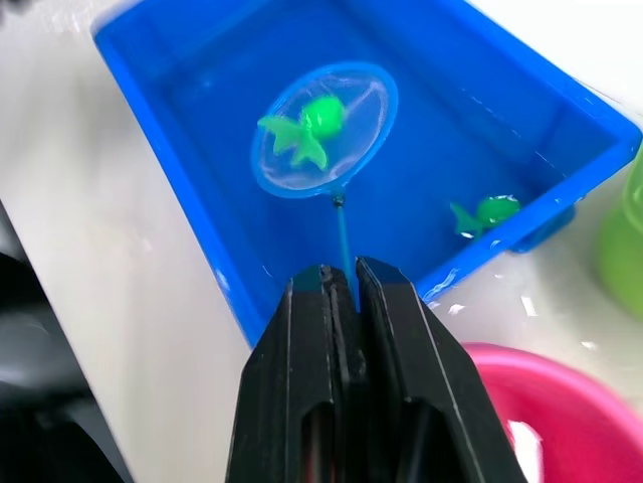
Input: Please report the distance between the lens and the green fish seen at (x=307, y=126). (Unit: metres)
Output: 0.188
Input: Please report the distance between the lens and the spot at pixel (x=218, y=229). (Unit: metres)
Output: 0.203
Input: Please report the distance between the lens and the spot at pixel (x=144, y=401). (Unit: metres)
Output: 0.263
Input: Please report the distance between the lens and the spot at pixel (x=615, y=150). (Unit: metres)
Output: 0.168
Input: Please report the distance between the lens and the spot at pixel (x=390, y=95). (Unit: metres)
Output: 0.174
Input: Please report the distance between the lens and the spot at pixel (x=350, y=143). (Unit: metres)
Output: 0.181
